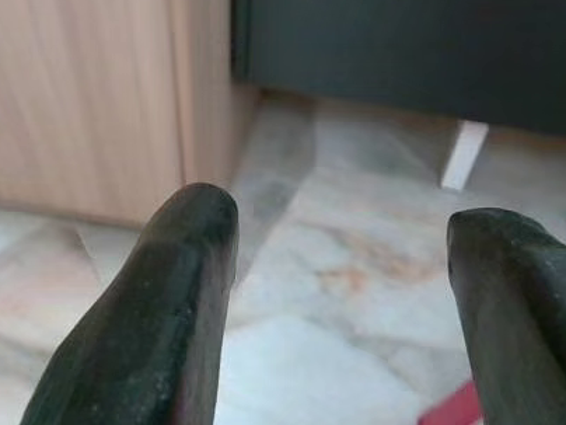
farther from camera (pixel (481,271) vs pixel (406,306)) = pixel (406,306)
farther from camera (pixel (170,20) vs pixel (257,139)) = pixel (257,139)
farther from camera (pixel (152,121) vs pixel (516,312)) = pixel (152,121)
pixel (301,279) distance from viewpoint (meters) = 0.841
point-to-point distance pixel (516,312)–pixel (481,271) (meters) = 0.016
